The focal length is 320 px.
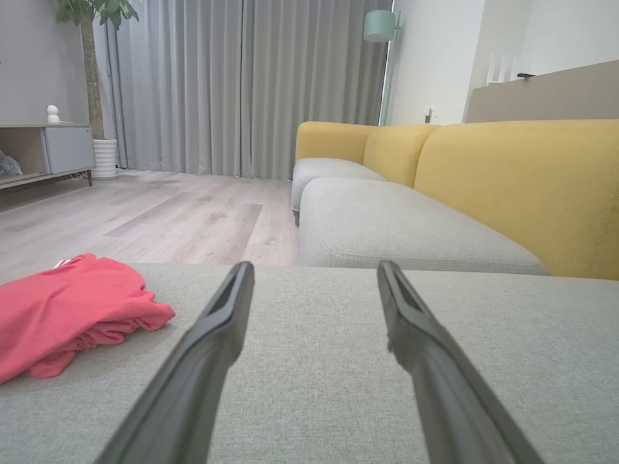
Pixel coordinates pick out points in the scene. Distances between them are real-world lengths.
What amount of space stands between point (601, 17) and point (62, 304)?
1983 mm

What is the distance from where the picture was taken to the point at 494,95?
1586 mm

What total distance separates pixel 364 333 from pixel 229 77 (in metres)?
3.69

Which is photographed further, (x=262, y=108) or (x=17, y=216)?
(x=262, y=108)

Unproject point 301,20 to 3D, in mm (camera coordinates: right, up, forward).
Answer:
(-84, 2201, 3332)

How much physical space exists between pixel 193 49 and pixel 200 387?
13.063ft

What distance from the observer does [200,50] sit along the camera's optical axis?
10.963 feet

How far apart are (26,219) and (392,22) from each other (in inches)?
125.63

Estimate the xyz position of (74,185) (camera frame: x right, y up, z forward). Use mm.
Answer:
(-1938, 380, 2592)

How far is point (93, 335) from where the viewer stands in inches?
10.63

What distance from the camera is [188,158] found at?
362.0 centimetres

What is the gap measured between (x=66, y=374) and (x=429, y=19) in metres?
2.98

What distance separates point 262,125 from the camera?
3586mm

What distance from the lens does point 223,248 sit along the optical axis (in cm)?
154.3

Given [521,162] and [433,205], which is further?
[433,205]

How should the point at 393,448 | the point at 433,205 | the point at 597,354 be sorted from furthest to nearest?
the point at 433,205, the point at 597,354, the point at 393,448

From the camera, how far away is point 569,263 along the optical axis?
72.7cm

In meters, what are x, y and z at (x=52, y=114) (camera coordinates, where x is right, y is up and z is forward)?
(-1.947, 0.894, 2.379)

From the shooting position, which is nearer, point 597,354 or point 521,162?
point 597,354

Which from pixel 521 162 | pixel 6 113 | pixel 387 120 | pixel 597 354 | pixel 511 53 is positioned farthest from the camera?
pixel 387 120

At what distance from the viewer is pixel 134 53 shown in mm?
3303

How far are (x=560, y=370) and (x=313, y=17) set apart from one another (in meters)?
3.87

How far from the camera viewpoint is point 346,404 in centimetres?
23.9
